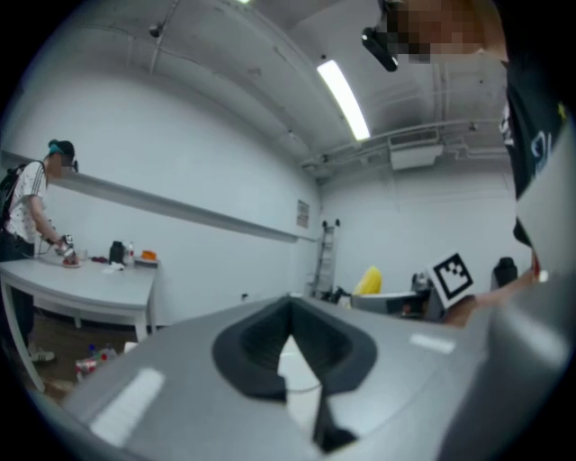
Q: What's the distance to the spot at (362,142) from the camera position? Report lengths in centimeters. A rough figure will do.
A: 216 cm.
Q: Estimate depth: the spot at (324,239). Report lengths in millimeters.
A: 3108 mm.
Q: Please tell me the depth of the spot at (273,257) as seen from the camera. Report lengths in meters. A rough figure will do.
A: 2.30 m.
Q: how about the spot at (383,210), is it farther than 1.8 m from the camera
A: Yes.
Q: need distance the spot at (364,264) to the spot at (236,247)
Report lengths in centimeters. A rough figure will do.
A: 236 cm.
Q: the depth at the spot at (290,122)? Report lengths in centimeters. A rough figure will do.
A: 192 cm.
